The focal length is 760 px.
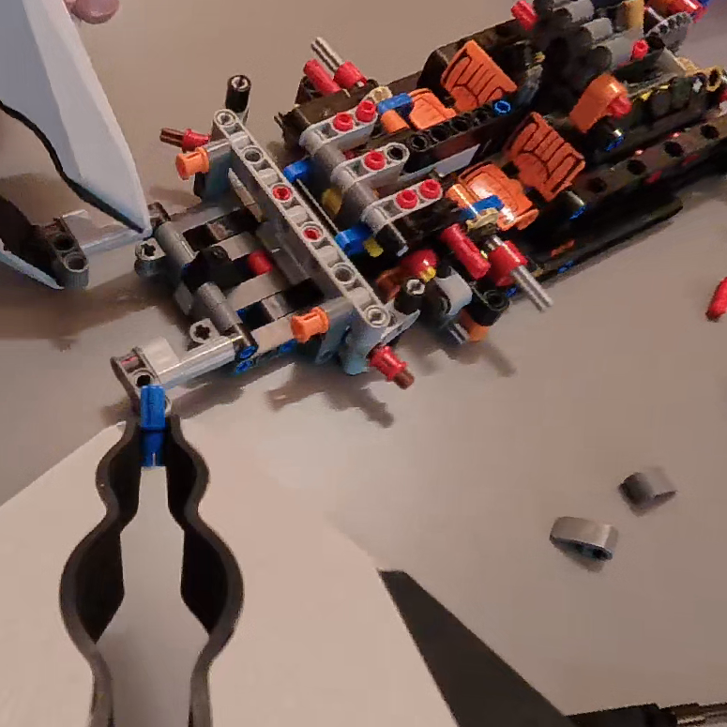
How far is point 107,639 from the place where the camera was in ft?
0.57

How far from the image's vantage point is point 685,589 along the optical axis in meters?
0.23

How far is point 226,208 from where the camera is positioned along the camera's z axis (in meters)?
0.24

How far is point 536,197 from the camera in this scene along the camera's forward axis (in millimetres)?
266

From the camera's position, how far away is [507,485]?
231 mm

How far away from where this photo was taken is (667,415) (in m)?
0.26
